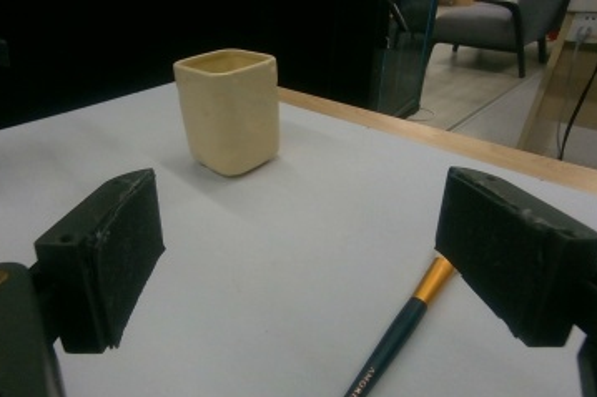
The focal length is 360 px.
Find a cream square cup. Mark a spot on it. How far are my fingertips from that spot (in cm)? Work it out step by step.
Where the fingertips would meet: at (302, 220), depth ≈ 11.2 cm
Cream square cup: at (223, 78), depth ≈ 32.0 cm
Ahead = object depth − fingertip depth = 32.0 − 11.2 = 20.8 cm
Right of the fingertips ≈ -5.3 cm
Down from the fingertips ≈ -11.3 cm
Distance = √(ahead² + right² + down²) = √(20.8² + (-5.3)² + (-11.3)²) = 24.3 cm
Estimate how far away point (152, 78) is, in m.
0.886
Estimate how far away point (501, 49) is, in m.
2.799
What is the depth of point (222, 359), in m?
0.211
